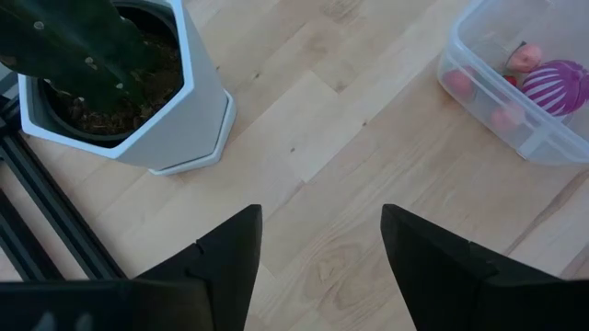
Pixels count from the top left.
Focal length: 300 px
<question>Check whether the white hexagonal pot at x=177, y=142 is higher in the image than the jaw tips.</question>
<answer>Yes.</answer>
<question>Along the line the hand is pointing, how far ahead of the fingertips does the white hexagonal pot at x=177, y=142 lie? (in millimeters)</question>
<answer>Estimated 149 mm.</answer>
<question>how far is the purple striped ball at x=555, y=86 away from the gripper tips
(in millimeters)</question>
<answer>308 mm from the fingertips.</answer>
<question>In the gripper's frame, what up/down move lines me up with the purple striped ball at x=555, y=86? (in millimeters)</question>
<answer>Move 32 mm up.</answer>
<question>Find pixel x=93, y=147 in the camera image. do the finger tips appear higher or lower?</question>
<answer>The finger tips are lower in the camera image.</answer>
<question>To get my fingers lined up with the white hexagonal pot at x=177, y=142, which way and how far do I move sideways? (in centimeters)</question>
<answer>Estimate: 11.3 cm to the left.</answer>
